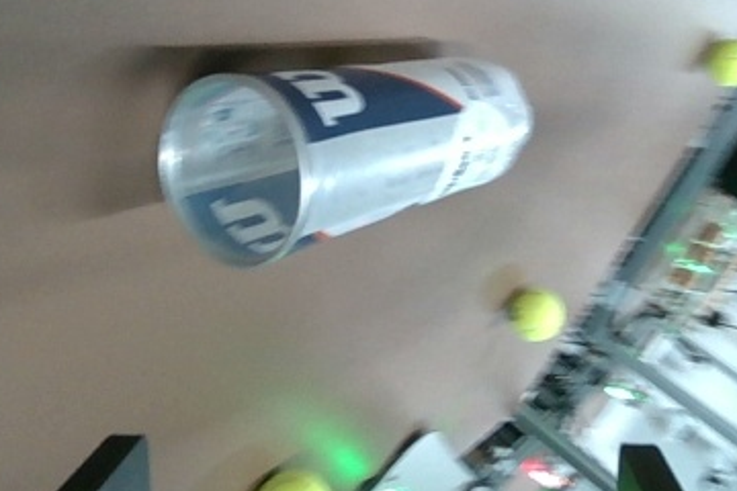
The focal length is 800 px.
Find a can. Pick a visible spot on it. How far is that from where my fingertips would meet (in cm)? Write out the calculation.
Where the fingertips would meet: at (384, 486), depth ≈ 16.4 cm
Can: at (244, 162), depth ≈ 33.4 cm
Forward = object depth - fingertip depth = 33.4 - 16.4 = 17.0 cm
Right of the fingertips ≈ -6.9 cm
Down from the fingertips ≈ -7.2 cm
Straight-line distance = √(forward² + right² + down²) = √(17.0² + (-6.9)² + (-7.2)²) = 19.7 cm
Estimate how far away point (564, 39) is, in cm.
62.8
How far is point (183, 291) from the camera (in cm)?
39.5
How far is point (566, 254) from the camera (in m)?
1.14
